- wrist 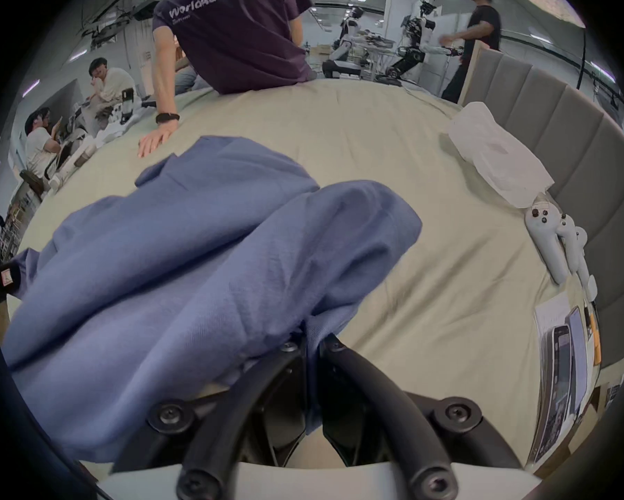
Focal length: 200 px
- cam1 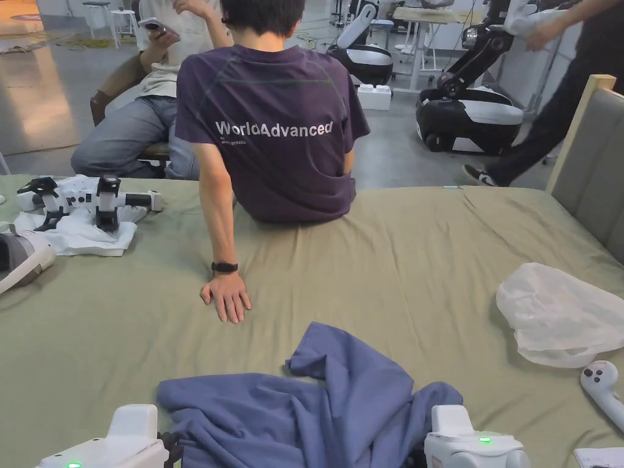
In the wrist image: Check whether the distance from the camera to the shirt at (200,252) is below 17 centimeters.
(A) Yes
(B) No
(A)
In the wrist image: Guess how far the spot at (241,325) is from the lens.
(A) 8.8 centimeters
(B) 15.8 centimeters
(A)
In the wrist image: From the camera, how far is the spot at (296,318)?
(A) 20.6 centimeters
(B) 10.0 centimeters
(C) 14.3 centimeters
(B)
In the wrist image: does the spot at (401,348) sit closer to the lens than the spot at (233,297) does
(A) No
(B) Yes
(A)
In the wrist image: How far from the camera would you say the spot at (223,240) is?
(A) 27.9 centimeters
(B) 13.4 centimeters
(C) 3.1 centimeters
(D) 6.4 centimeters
(B)
